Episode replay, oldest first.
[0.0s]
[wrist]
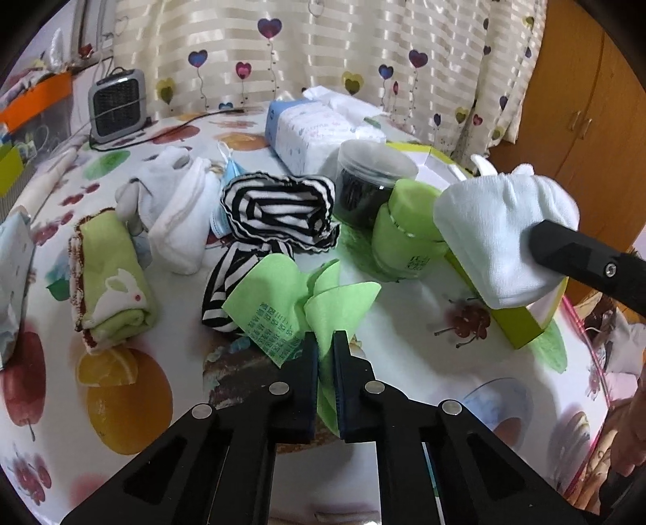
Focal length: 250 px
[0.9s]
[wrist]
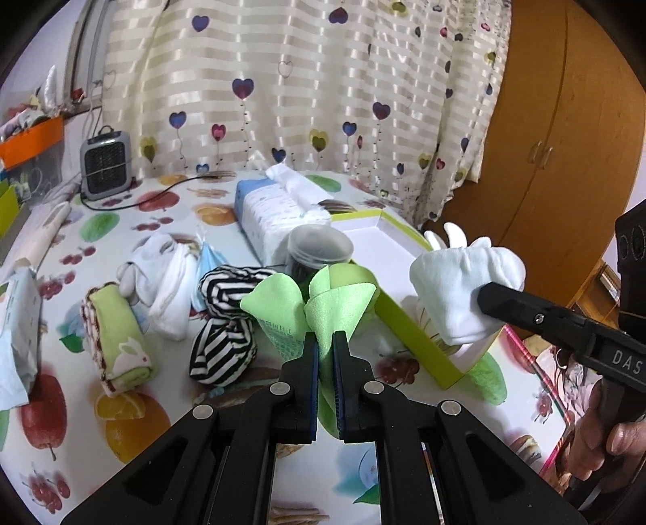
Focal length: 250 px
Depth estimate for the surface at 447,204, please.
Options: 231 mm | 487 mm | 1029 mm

1029 mm

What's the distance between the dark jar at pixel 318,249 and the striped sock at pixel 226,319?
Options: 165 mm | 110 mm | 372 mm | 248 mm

110 mm

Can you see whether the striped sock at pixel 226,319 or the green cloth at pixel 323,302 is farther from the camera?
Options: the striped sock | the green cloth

the striped sock

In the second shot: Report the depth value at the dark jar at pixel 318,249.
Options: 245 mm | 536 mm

245 mm

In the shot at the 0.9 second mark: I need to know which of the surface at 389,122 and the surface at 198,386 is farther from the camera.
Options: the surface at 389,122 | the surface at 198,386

the surface at 389,122

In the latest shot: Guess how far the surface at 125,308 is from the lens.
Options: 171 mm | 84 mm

171 mm

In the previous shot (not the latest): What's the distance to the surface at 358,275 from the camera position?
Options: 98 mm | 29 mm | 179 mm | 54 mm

179 mm

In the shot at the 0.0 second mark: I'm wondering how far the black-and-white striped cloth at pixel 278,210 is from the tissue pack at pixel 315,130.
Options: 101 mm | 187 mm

101 mm

